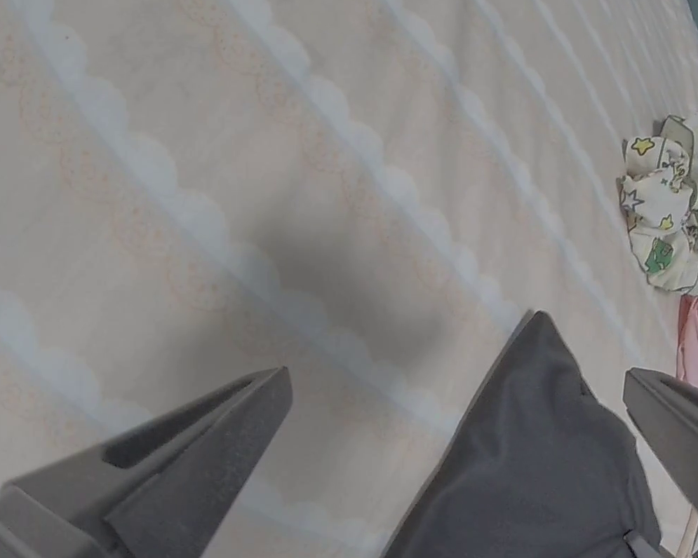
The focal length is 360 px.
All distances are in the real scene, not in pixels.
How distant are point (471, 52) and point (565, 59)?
0.415 feet

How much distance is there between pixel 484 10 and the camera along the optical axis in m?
0.193

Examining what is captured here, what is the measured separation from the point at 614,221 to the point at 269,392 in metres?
0.331

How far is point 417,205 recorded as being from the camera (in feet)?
0.603

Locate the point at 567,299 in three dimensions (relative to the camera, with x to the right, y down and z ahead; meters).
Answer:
(0.165, 0.022, 0.248)

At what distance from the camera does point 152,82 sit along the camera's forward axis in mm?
127

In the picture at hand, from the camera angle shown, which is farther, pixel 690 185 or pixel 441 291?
pixel 690 185

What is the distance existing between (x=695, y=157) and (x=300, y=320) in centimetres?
47.6

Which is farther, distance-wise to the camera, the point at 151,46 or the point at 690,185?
the point at 690,185

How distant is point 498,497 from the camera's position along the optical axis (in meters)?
0.205

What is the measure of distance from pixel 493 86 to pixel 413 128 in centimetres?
7.8

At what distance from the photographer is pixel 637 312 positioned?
310 mm

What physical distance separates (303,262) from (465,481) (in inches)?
6.02

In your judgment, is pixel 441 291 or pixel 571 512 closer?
pixel 441 291

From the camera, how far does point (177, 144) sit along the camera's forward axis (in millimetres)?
135

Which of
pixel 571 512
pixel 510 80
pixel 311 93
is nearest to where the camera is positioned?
pixel 311 93

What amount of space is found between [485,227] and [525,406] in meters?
0.117

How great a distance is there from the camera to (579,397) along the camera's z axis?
22.1 cm

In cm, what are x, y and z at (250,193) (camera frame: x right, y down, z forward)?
(-4.1, -3.3, 14.9)

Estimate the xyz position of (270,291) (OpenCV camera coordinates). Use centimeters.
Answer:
(-3.3, 0.6, 15.6)

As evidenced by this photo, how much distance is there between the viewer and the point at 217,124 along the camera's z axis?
0.460 ft

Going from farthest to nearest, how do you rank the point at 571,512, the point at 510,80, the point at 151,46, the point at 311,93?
the point at 571,512 → the point at 510,80 → the point at 311,93 → the point at 151,46

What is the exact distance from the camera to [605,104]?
26.9cm
